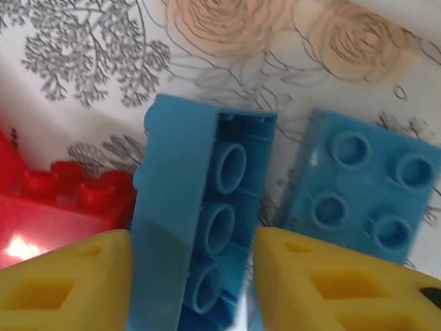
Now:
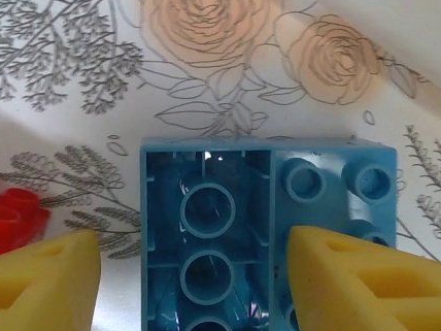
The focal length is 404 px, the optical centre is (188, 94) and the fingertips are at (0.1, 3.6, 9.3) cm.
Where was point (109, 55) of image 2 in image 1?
[141, 53]
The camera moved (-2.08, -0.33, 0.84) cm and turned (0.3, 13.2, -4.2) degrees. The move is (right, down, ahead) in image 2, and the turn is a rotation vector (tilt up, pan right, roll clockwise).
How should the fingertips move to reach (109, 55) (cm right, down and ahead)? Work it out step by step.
Same point in image 1: (141, 53)
Lens distortion: small
With the camera's turn undone = (141, 53) rotated by (-0.3, -13.2, 4.2) degrees = (46, 46)
Disparity in x = 46 - 109 = -63 px
Pixels from centre = 46 - 188 = -142 px
Depth = (focal length * move right - pixels from centre * move ahead) / disparity = (404 * (-2.08) - (-142) * 0.84) / (-63) = (-840.32 - (-119.28)) / (-63) = -721.04 / (-63) = 11.4 cm
Right of the camera = (x - centre x) * depth / focal length = (109 - 188) * 11.4 / 404 = -2.2 cm
Down from the camera = (y - centre y) * depth / focal length = (55 - 94) * 11.4 / 404 = -1.1 cm
Offset = (right, down, depth) - fingertips = (-2.2, -1.1, 11.4) - (0.1, 3.6, 9.3) = (-2.3, -4.7, 2.1) cm
Is that point where the fingertips would close? no
